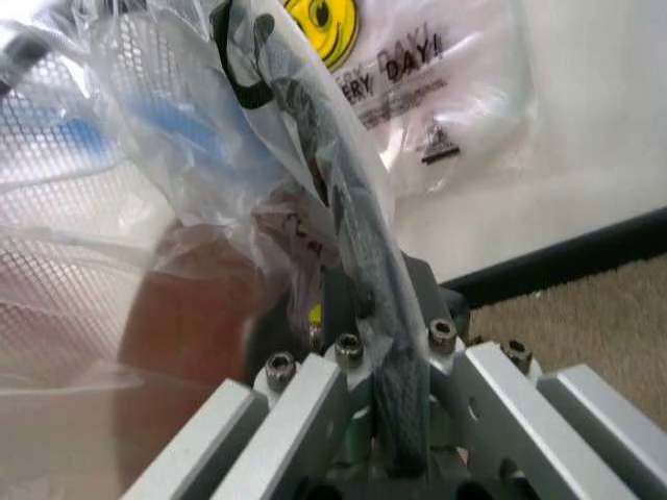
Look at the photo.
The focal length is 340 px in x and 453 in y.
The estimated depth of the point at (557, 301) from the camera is 43.4 centimeters.
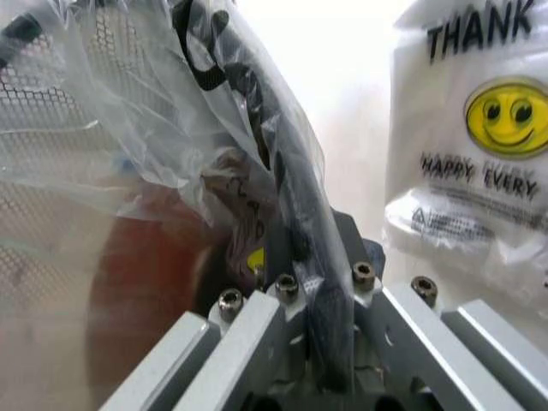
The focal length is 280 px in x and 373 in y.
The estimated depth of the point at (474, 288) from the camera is 40.0 centimeters.
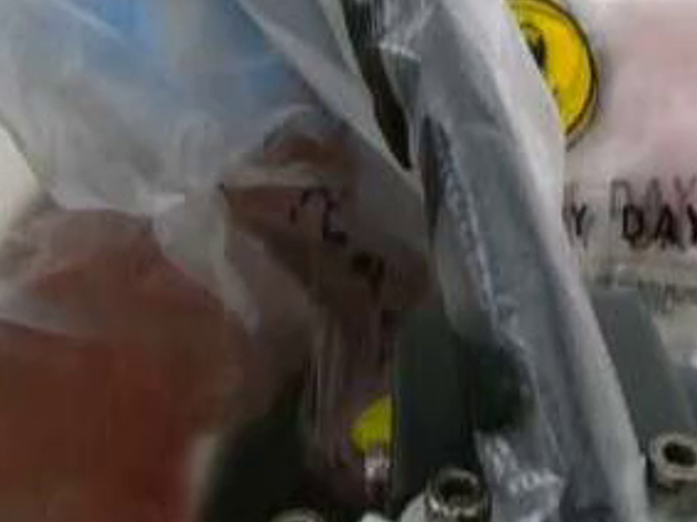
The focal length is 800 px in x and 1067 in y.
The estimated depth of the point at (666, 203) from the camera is 34.5 centimeters.
